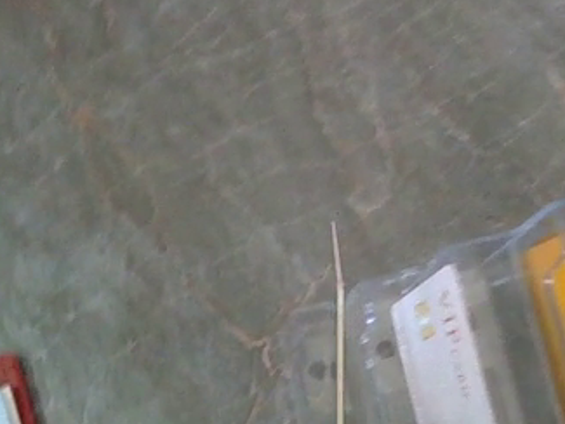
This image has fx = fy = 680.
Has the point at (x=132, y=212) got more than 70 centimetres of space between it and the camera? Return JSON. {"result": false}
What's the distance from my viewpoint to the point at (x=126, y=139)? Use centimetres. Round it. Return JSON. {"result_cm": 29}
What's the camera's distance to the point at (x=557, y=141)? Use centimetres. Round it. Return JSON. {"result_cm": 28}
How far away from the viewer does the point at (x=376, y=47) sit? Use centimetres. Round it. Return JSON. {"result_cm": 30}
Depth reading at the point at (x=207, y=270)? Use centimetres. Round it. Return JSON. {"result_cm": 27}
